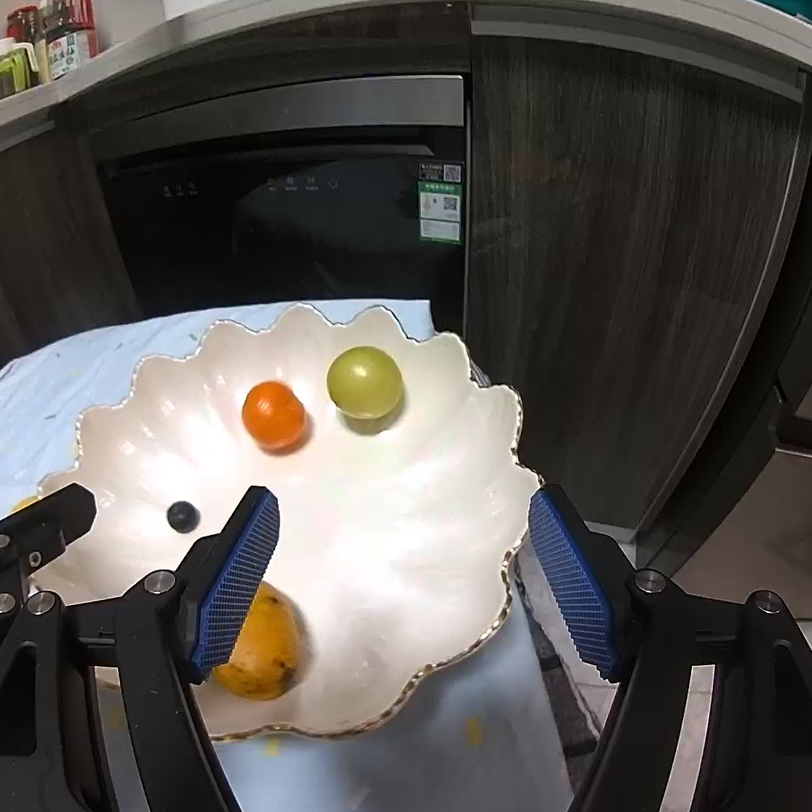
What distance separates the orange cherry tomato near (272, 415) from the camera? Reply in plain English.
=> Around 0.281 metres.
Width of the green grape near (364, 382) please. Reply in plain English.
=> Maybe 0.046 metres.
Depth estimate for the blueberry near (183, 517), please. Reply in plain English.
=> Maybe 0.242 metres.
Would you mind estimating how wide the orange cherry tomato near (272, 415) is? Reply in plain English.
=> About 0.047 metres, judging by the image.
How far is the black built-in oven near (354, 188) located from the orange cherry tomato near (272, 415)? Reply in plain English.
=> 0.279 metres
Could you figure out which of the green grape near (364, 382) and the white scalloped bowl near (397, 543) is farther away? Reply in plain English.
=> The green grape.
